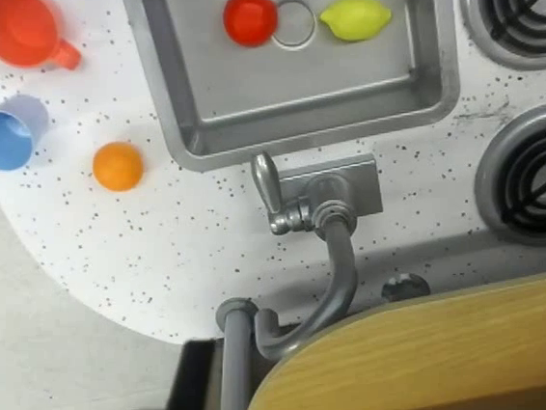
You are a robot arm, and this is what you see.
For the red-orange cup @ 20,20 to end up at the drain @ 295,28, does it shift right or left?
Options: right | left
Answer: right
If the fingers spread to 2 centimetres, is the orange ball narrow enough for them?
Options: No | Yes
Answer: No
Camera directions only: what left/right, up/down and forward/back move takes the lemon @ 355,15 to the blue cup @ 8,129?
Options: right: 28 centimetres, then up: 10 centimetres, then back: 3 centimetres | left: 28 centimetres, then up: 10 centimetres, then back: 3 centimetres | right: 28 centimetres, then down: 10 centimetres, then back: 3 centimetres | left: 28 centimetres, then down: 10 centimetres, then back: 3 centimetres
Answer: left: 28 centimetres, then down: 10 centimetres, then back: 3 centimetres
